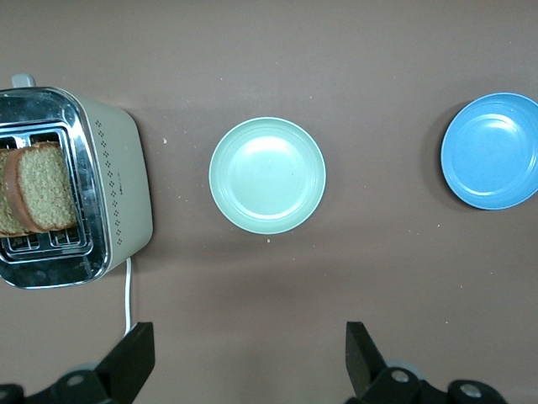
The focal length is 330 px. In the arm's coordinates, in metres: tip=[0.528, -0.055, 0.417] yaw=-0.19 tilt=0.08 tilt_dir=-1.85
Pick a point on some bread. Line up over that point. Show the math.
Bread: at (36, 180)
Spot straight below the gripper: (267, 200)
Offset right in the image ≈ -0.262 m
Offset up in the image ≈ 0.061 m
Image right, in the arm's axes = (cos(yaw), sin(yaw)) = (cos(-0.19), sin(-0.19)) = (0.982, -0.189)
Image up, in the arm's axes = (-sin(yaw), cos(yaw)) = (0.189, 0.982)
Move = offset right × image right + offset up × image up = -0.262 × (0.982, -0.189) + 0.061 × (0.189, 0.982) = (-0.246, 0.109) m
Target = tip + move = (0.528, -0.055) + (-0.246, 0.109) = (0.282, 0.054) m
Distance to move = √((-0.246)² + 0.109²) = 0.269 m
Lined up before moving (within 0.02 m)? 0.269 ≥ 0.02, so no
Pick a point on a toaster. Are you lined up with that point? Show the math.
Toaster: at (96, 134)
Spot straight below the gripper: (267, 200)
Offset right in the image ≈ -0.212 m
Offset up in the image ≈ 0.114 m
Image right, in the arm's axes = (cos(yaw), sin(yaw)) = (cos(-0.19), sin(-0.19)) = (0.982, -0.189)
Image up, in the arm's axes = (-sin(yaw), cos(yaw)) = (0.189, 0.982)
Move = offset right × image right + offset up × image up = -0.212 × (0.982, -0.189) + 0.114 × (0.189, 0.982) = (-0.187, 0.152) m
Target = tip + move = (0.528, -0.055) + (-0.187, 0.152) = (0.341, 0.097) m
Distance to move = √((-0.187)² + 0.152²) = 0.241 m
Lined up (within 0.02 m)? 0.241 ≥ 0.02, so no
